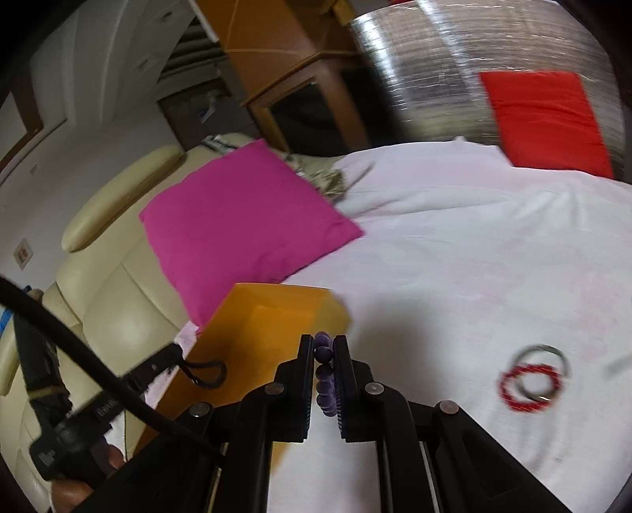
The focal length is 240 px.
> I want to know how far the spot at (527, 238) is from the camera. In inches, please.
10.0 inches
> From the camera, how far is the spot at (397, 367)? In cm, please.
23.0 centimetres
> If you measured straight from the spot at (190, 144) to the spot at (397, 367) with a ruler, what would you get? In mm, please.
4692 millimetres
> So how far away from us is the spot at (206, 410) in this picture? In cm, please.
6.3 centimetres
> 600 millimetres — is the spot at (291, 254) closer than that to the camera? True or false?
true
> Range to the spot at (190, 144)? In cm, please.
341.6 centimetres
